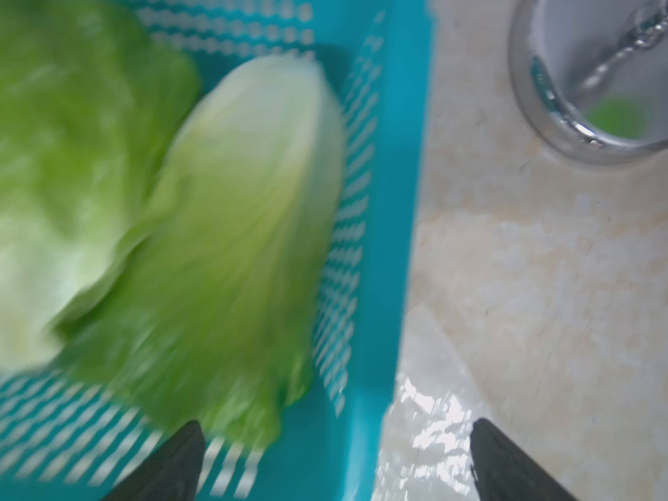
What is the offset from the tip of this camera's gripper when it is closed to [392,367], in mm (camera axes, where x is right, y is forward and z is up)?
(17, 1, 18)

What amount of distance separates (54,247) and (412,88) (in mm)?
142

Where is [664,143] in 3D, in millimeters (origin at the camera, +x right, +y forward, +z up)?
(201, 170, 61)

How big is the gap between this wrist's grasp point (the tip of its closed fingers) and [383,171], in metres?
0.081

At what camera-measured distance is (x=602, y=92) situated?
173 millimetres

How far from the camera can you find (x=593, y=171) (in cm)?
19.3

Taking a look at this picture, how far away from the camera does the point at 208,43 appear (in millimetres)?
173

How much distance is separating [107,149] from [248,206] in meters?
0.058

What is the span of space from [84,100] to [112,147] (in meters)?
0.018

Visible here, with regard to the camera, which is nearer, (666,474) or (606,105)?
(606,105)

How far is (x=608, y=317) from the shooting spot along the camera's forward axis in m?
0.194

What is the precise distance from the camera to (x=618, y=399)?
0.197 m

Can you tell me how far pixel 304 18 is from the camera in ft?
0.481

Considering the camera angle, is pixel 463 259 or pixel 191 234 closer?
pixel 191 234

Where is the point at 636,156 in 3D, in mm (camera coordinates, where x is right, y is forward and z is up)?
(192, 176, 55)

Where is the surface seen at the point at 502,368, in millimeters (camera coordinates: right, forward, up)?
(124, 199, -81)

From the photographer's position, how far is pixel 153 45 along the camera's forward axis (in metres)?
0.150

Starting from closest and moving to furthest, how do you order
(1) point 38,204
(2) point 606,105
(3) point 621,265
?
(1) point 38,204
(2) point 606,105
(3) point 621,265

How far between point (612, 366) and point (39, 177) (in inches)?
13.37

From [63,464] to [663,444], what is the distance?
37.6 cm

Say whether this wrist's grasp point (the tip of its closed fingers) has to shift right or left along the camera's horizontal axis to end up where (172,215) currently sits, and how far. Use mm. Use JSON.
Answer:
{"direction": "left", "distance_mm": 68}

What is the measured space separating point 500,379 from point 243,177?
214mm

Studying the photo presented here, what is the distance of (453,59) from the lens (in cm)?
20.0

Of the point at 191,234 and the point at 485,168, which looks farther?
the point at 485,168

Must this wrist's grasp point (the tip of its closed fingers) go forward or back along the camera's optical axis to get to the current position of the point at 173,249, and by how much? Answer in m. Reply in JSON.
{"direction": "forward", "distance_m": 0.022}

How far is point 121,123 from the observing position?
0.120 meters

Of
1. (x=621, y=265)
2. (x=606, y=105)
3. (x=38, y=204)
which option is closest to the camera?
(x=38, y=204)
